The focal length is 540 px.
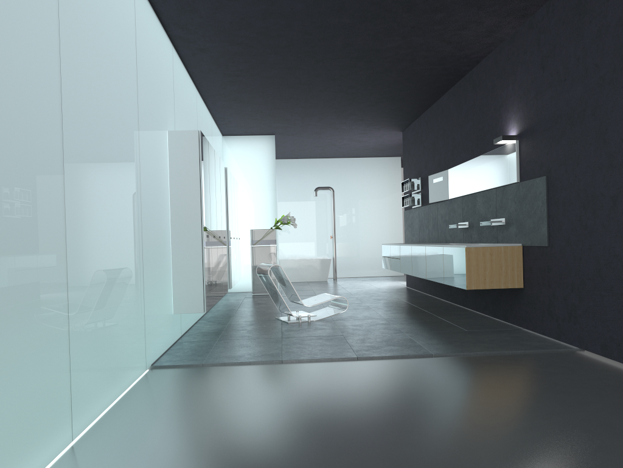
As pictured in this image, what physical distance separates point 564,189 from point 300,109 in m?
6.04

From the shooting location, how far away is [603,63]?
16.5ft

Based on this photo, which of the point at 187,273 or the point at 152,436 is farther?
the point at 187,273

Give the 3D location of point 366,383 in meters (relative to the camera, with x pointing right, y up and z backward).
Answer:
(0.46, -1.16, -4.55)

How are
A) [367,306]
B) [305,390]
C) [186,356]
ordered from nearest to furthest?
[305,390]
[186,356]
[367,306]

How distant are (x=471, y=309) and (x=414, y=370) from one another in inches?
162

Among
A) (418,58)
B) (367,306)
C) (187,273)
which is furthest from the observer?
(367,306)

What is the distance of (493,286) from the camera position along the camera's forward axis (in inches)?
267

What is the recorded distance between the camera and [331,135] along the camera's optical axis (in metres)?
13.4

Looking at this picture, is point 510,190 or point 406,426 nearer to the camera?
point 406,426

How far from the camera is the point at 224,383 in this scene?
4.68 metres

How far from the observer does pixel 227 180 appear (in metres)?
9.79

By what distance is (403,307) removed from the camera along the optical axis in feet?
30.6

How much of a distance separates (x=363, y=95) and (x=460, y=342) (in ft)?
17.5

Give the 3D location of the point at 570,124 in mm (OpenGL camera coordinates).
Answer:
(2704, 1263, -5633)

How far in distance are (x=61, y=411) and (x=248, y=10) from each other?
4.65 m

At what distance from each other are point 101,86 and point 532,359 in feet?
14.9

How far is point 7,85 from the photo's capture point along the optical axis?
2666mm

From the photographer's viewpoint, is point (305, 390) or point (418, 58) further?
point (418, 58)

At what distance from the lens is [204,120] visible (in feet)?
32.5

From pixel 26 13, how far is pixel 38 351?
1.82 meters

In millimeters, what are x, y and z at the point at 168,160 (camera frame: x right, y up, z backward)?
(-1723, 1027, -6514)

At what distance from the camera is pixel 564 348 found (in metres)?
5.62
